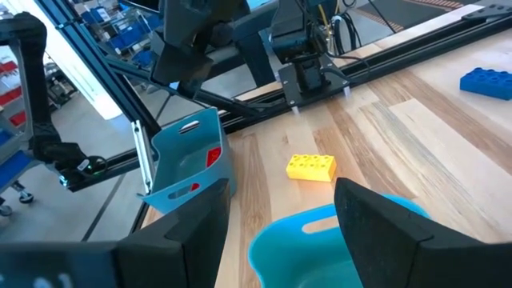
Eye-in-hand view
**Question:** Does the blue block near (486, 82) lie more than 17 centimeters away from the gripper's fingertips in a direct line? Format: JSON
**Answer:** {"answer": true}

**Question:** Would a leftward move of the gripper carry it toward the yellow block near (310, 167)? Format: JSON
**Answer:** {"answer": false}

**Question:** With the yellow block near (310, 167) as the fixed target, is the blue block near (486, 82) moved down or up in the image? Format: JSON
**Answer:** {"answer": "down"}

